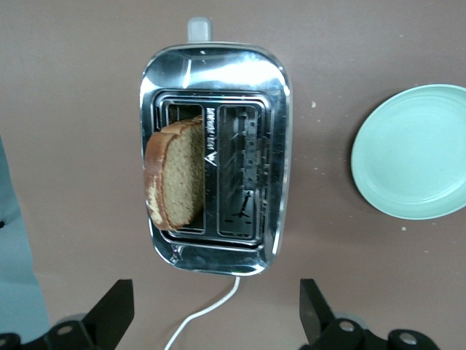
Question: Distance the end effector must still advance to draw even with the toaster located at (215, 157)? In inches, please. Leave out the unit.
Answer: 5

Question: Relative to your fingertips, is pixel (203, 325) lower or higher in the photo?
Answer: lower

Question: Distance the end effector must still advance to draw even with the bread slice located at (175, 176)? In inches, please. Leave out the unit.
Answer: 4

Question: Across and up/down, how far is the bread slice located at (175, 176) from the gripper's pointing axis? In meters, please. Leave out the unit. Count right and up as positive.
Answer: -0.05, 0.05

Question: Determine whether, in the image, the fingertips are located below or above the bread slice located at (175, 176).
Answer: below

